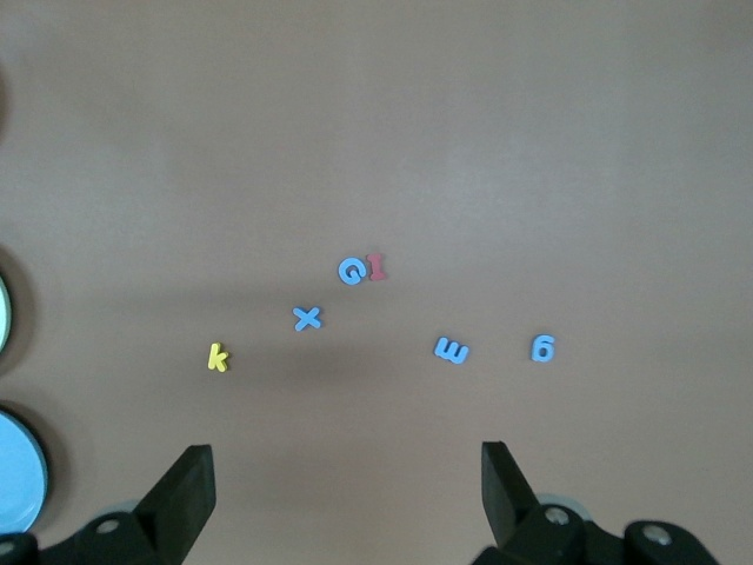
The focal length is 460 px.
Which way is the blue X-shaped letter from the fingertips, left or right, and how far? (Unit: m) A rough figure will do. Use signs: + is right. -0.07
how much further does the gripper need to advance to be level with the blue X-shaped letter
(Unit: m) A rough figure will do. 0.39
